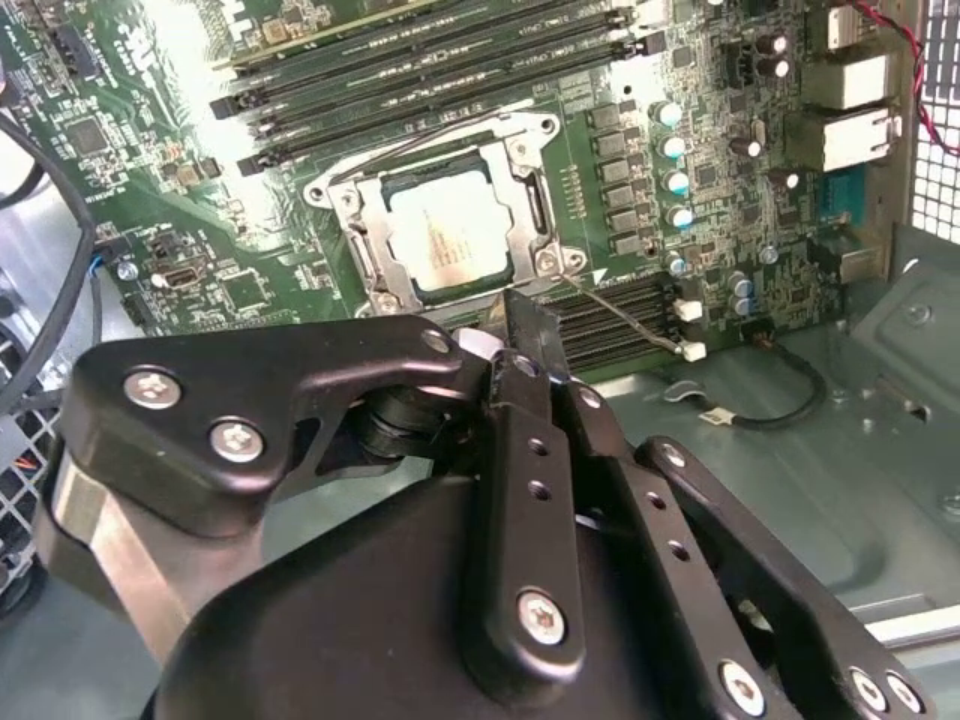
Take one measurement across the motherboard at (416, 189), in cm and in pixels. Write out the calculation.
Physical span ≈ 31.3 cm
Endpoints: (80, 189), (863, 189)
Span in the image = 863 - 80 = 783 px
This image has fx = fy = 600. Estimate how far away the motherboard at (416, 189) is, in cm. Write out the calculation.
Depth = focal length × physical span / span in the image = 600 × 31.3 / 783 = 24.0 cm
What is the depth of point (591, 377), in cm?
28.4
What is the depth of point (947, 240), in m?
0.201
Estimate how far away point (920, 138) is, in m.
0.200
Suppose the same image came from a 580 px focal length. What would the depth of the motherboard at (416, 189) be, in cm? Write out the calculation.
Depth = focal length × physical span / span in the image = 580 × 31.3 / 783 = 23.2 cm
